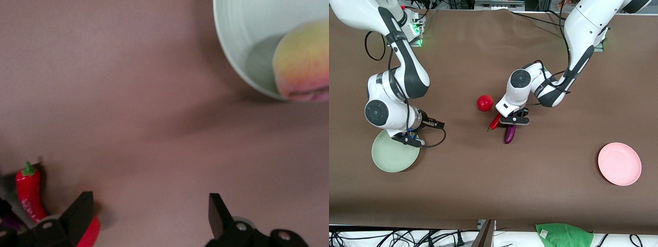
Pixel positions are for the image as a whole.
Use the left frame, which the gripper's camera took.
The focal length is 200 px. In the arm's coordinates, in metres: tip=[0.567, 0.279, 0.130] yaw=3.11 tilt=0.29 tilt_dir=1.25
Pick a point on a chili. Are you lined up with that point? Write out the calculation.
Chili: at (28, 195)
Where the gripper would land: (164, 130)
Gap right in the picture ≈ -0.229 m
Gap up in the picture ≈ -0.116 m
Picture right, in the arm's axes = (cos(yaw), sin(yaw)) = (cos(3.11), sin(3.11)) = (-1.000, 0.032)
Picture up, in the arm's axes = (-sin(yaw), cos(yaw)) = (-0.032, -1.000)
Move = gap right · picture right + gap up · picture up = -0.229 · (-1.000, 0.032) + (-0.116) · (-0.032, -1.000) = (0.233, 0.109) m
Target = tip + move = (0.567, 0.279) + (0.233, 0.109) = (0.800, 0.388) m
Distance to move = √(0.233² + 0.109²) = 0.257 m
Lined up (within 0.02 m)? 0.257 ≥ 0.02, so no
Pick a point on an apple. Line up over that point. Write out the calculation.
Apple: at (93, 234)
Where the gripper would land: (164, 130)
Gap right in the picture ≈ -0.118 m
Gap up in the picture ≈ -0.172 m
Picture right, in the arm's axes = (cos(yaw), sin(yaw)) = (cos(3.11), sin(3.11)) = (-1.000, 0.032)
Picture up, in the arm's axes = (-sin(yaw), cos(yaw)) = (-0.032, -1.000)
Move = gap right · picture right + gap up · picture up = -0.118 · (-1.000, 0.032) + (-0.172) · (-0.032, -1.000) = (0.124, 0.168) m
Target = tip + move = (0.567, 0.279) + (0.124, 0.168) = (0.691, 0.447) m
Distance to move = √(0.124² + 0.168²) = 0.209 m
Lined up already (within 0.02 m)? 0.209 ≥ 0.02, so no
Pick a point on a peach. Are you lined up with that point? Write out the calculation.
Peach: at (303, 62)
Where the gripper would land: (164, 130)
Gap right in the picture ≈ 0.142 m
Gap up in the picture ≈ 0.099 m
Picture right, in the arm's axes = (cos(yaw), sin(yaw)) = (cos(3.11), sin(3.11)) = (-1.000, 0.032)
Picture up, in the arm's axes = (-sin(yaw), cos(yaw)) = (-0.032, -1.000)
Move = gap right · picture right + gap up · picture up = 0.142 · (-1.000, 0.032) + 0.099 · (-0.032, -1.000) = (-0.145, -0.094) m
Target = tip + move = (0.567, 0.279) + (-0.145, -0.094) = (0.422, 0.185) m
Distance to move = √((-0.145)² + (-0.094)²) = 0.173 m
Lined up (within 0.02 m)? 0.173 ≥ 0.02, so no
